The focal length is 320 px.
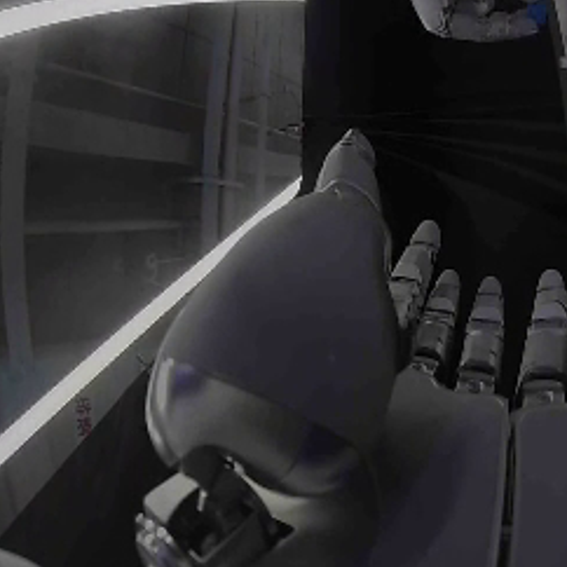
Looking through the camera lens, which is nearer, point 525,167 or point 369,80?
point 525,167

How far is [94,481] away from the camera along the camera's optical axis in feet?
2.57

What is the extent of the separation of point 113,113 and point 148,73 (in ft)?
1.15

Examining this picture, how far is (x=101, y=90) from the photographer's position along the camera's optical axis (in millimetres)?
1793

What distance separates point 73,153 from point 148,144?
51.4 cm

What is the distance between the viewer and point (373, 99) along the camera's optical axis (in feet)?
3.79

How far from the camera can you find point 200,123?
7.841ft

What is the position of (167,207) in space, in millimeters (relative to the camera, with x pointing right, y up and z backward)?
(-878, 420, -2340)

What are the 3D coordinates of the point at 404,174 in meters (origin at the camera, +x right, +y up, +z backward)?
(0.411, 0.289, -1.017)

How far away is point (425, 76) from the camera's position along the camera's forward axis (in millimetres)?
991

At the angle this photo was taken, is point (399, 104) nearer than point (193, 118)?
Yes

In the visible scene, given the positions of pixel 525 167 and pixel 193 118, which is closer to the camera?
pixel 525 167

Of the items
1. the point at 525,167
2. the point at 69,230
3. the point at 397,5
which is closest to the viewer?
the point at 525,167

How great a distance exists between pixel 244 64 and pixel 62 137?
151.7 centimetres

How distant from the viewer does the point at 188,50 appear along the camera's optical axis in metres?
2.17

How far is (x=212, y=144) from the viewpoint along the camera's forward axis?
238.8 centimetres

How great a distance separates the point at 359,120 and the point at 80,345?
83.81 inches

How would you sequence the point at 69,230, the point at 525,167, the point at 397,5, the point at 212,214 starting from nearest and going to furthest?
1. the point at 525,167
2. the point at 397,5
3. the point at 69,230
4. the point at 212,214

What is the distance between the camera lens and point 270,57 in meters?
2.56

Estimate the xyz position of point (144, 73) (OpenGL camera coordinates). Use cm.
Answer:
(-103.1, 110.4, -196.5)

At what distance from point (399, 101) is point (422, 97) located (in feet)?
0.32

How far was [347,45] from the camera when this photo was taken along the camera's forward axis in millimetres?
1234

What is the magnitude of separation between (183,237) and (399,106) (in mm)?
1897
